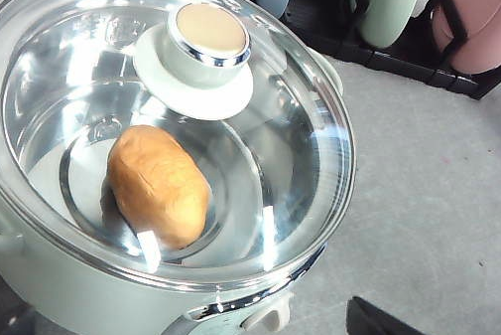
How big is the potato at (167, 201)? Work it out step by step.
True span: about 8.6 cm
Edge pixels: (120, 136), (195, 239)
Span in pixels = sqrt((195 - 120)^2 + (239 - 136)^2) = 127 px
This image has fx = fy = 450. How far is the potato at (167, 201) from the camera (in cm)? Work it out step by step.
Depth = focal length * true span / span in pixels = 450 * 8.6 / 127 = 30.5 cm
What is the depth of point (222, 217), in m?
0.376
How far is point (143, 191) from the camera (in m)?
0.292
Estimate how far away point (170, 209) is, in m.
0.291
